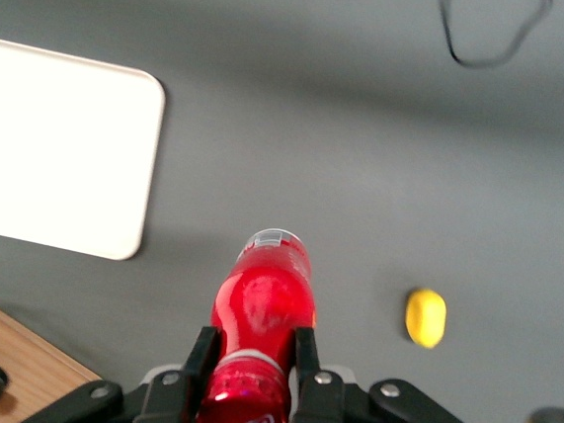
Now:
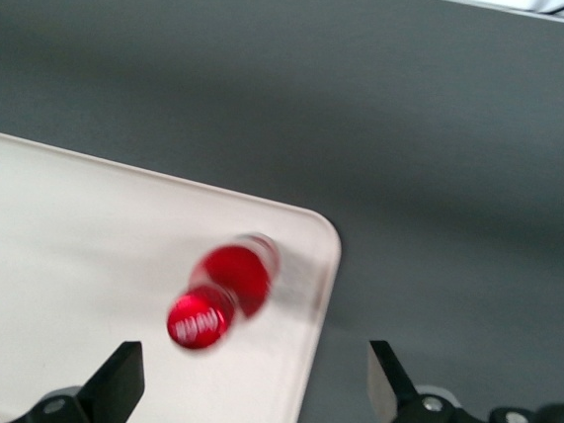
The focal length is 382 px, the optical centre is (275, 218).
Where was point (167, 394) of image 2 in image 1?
[62, 207]
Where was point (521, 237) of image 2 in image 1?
[289, 97]
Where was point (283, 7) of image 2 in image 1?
out of view
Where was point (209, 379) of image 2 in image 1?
[89, 195]
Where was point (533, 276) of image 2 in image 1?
[297, 123]
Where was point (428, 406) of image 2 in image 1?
on the gripper
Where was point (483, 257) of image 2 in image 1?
[264, 111]
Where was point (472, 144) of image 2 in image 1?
[256, 34]
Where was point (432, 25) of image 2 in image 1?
out of view
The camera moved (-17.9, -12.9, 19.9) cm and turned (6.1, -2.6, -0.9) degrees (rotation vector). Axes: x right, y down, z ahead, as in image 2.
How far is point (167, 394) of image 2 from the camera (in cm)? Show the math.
Same point in image 1: (62, 207)
Lens distortion: small
Corrected for the turn = (62, 207) rotated by (-6.1, 2.6, 0.9) degrees = (84, 244)
Shift in y = 244 − 394 = -150 px
Pixels from centre = 244 − 218 = 26 px
Depth = (focal length × move down − pixels from centre × move ahead) / shift = (382 × (-12.9) − 26 × 19.9) / (-150) = (-4927.8 − 517.4) / (-150) = -5445.2 / (-150) = 36.3 cm
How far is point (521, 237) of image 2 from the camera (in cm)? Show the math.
Same point in image 1: (289, 97)
Lens distortion: small
Corrected for the turn = (289, 97) rotated by (-6.1, 2.6, 0.9) degrees = (307, 141)
Shift in x = 307 − 521 = -214 px
Pixels from centre = 307 − 275 = 32 px
Depth = (focal length × move right − pixels from centre × move ahead) / shift = (382 × (-17.9) − 32 × 19.9) / (-214) = (-6837.8 − 636.8) / (-214) = -7474.6 / (-214) = 34.9 cm
